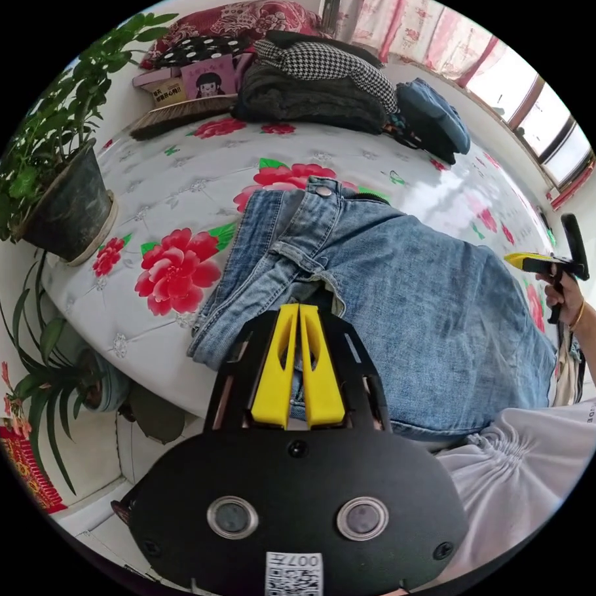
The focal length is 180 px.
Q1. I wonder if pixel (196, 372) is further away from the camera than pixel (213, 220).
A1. No.

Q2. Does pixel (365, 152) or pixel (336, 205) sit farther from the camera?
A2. Pixel (365, 152).

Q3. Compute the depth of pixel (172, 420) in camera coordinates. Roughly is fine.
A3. 56 centimeters.

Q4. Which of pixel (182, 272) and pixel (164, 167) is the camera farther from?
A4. Pixel (164, 167).

